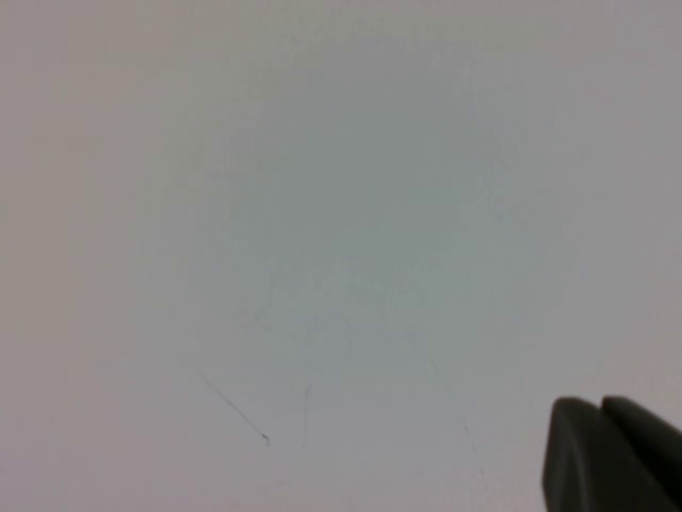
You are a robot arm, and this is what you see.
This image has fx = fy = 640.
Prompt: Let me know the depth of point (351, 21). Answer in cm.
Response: 40.6 centimetres.

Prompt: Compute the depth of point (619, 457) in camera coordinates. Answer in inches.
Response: 3.5 inches.

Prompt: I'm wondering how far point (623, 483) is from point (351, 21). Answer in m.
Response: 0.370 metres.

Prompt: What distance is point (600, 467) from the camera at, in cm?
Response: 8.7 centimetres.

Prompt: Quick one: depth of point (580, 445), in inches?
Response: 3.7 inches.

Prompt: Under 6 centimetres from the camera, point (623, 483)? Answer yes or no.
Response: No.

